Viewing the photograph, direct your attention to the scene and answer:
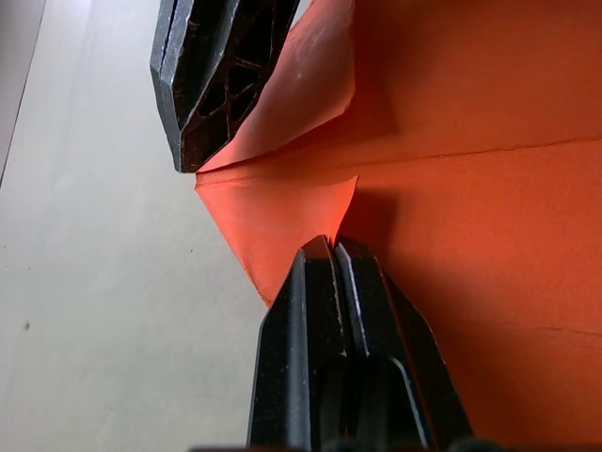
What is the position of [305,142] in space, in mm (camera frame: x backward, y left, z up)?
(-120, -1, 26)

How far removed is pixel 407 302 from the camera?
71 mm

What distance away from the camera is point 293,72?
12.1 cm

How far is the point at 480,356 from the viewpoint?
2.97 inches

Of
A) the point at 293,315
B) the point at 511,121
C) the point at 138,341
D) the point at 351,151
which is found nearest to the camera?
the point at 293,315

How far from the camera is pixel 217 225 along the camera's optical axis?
0.426 feet

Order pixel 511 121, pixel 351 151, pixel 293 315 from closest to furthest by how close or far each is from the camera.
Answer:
pixel 293 315, pixel 511 121, pixel 351 151

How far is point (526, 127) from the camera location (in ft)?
0.276

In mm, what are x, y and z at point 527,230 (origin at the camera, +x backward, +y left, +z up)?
(-79, -49, -1)

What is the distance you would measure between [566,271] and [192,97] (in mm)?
102

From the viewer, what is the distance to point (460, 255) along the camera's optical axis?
85 millimetres

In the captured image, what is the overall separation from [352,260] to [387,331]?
0.65 inches

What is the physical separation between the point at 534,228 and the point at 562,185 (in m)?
0.010

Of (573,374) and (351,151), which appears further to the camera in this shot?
(351,151)

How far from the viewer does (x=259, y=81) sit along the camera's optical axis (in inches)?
4.66

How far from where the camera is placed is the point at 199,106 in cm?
10.8

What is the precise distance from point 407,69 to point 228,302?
0.089 meters

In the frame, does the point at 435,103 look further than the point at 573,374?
Yes

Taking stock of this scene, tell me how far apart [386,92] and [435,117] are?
0.66 inches

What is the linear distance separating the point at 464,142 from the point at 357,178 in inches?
1.13

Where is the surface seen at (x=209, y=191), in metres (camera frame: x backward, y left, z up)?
(-0.136, 0.034, 0.012)

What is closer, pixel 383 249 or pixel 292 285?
pixel 292 285

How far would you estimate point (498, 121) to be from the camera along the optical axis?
8.7 centimetres
